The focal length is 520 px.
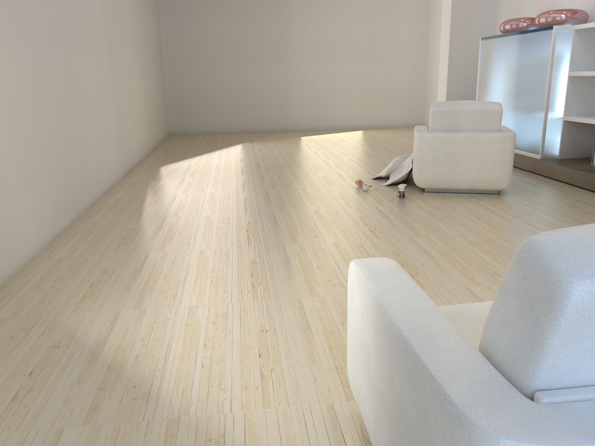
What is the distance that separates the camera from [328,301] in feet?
8.58

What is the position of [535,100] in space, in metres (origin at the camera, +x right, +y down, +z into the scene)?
(2.65, -1.36, 5.74)

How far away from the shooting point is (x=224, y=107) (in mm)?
10641

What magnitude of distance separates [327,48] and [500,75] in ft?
16.0

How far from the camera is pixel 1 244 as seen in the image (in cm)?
292

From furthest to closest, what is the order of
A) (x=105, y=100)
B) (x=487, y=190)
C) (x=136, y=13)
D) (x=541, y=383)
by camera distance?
(x=136, y=13) > (x=105, y=100) > (x=487, y=190) > (x=541, y=383)

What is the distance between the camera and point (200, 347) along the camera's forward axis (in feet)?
7.18

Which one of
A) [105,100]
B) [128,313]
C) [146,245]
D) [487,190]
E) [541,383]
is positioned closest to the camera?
[541,383]

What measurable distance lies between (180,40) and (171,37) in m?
0.17

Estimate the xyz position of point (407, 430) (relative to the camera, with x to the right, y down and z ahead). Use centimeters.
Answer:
(23, 44, 109)

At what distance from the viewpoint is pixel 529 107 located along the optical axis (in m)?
5.86

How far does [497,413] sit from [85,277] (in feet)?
8.78

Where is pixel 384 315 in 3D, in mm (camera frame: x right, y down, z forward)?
(206, 218, 1214)

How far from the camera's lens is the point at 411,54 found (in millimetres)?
10805

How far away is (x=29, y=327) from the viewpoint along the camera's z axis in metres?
2.40

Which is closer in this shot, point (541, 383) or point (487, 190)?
point (541, 383)

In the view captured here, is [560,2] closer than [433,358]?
No

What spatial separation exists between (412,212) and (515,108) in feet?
9.23

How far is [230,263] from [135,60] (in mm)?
5170

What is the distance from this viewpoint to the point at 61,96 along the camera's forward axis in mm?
4057

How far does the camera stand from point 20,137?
325 centimetres

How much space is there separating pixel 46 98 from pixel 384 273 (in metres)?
3.26

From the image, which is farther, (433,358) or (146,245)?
(146,245)
